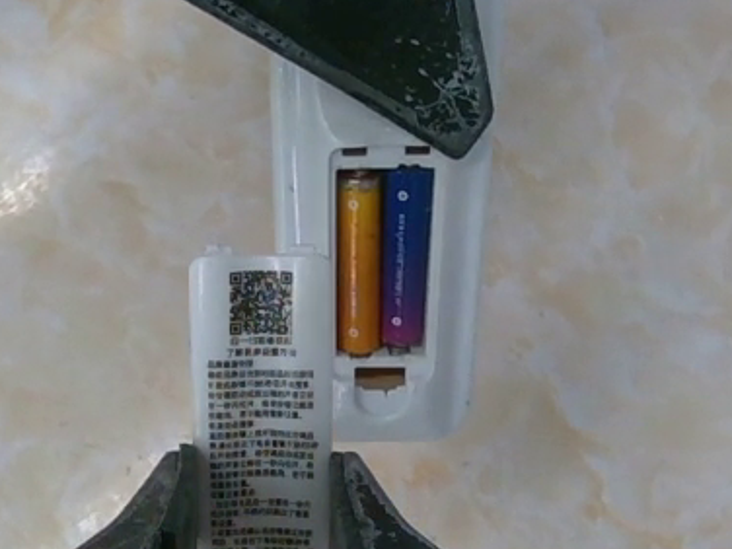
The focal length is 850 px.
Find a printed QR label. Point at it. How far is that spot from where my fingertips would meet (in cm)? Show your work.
Where the fingertips would meet: pixel (268, 470), depth ≈ 14.9 cm
Printed QR label: pixel (257, 289), depth ≈ 14.2 cm
Forward = object depth - fingertip depth = 14.2 - 14.9 = -0.7 cm
Right of the fingertips ≈ -0.2 cm
Down from the fingertips ≈ -3.1 cm
Total distance = √(forward² + right² + down²) = √((-0.7)² + (-0.2)² + (-3.1)²) = 3.2 cm
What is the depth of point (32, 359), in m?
0.325
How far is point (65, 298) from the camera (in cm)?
32.4
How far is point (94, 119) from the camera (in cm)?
32.6
